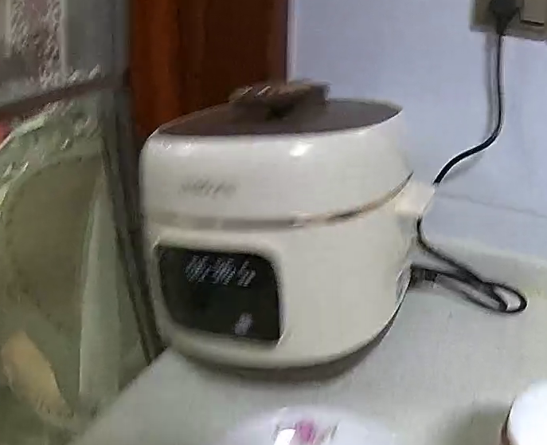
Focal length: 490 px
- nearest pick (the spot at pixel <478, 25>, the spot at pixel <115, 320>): the spot at pixel <478, 25>
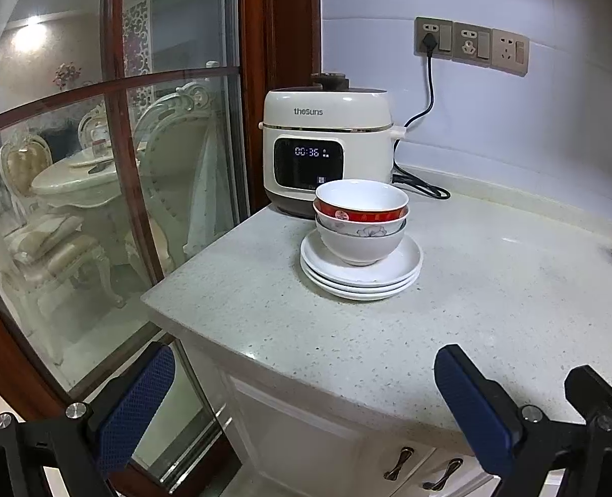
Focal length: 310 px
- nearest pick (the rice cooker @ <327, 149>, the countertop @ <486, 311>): the countertop
